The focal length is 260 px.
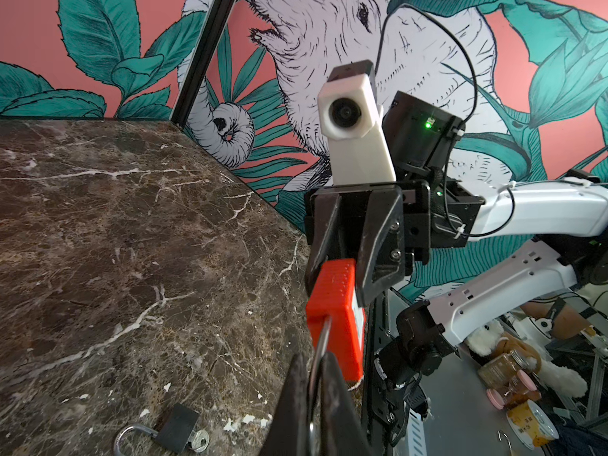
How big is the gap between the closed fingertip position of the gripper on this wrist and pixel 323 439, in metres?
0.034

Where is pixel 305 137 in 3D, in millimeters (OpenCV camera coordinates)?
(5, -235, 703)

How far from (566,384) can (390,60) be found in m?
0.906

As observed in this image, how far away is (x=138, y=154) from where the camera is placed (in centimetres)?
53.2

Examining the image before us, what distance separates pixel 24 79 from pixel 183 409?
55.5 centimetres

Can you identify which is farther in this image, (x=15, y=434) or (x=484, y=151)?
(x=484, y=151)

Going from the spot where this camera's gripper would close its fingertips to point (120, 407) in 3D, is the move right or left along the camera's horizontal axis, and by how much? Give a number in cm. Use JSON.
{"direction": "left", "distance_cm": 17.8}

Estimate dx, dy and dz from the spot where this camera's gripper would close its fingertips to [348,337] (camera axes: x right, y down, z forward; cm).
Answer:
(1.7, -0.4, 1.5)

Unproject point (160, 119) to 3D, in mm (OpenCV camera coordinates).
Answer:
(-407, -290, 736)

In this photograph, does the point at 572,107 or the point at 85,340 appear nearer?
the point at 85,340

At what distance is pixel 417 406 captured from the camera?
483 millimetres

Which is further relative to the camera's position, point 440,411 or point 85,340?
point 440,411

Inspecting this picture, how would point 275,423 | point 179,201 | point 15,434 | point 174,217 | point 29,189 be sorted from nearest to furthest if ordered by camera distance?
1. point 275,423
2. point 15,434
3. point 29,189
4. point 174,217
5. point 179,201

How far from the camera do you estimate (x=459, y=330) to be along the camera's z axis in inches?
15.55

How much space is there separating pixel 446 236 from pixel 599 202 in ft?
0.639

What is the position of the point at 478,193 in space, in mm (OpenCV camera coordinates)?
(201, -38, 285)

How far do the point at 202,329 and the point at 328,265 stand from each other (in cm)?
28.3

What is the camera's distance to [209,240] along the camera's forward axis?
48.2 centimetres

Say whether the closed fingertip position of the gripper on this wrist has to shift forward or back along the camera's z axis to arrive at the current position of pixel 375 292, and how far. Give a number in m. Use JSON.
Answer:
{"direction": "forward", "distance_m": 0.054}

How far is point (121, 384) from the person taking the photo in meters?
0.270

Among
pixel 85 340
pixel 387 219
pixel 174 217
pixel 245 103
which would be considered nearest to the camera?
pixel 387 219

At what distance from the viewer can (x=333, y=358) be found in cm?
8.9

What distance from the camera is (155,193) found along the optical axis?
19.08 inches

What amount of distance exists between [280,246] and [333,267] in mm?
465

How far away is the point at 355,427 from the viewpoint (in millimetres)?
62

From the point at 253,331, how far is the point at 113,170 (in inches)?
14.36

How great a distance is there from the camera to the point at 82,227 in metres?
0.360
